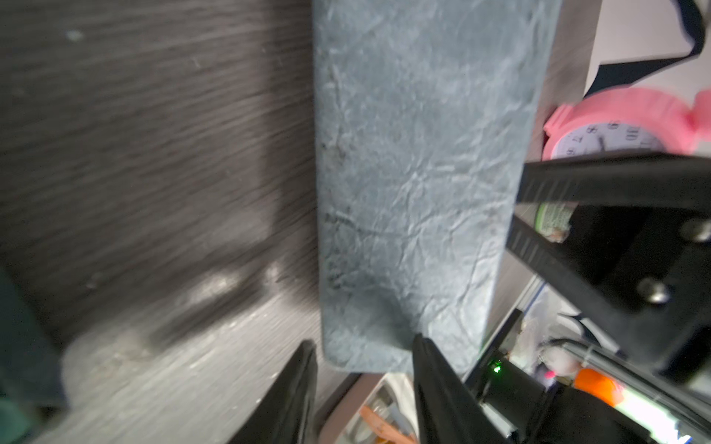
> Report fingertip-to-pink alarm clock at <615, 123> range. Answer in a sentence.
Distance is 29.5 centimeters.
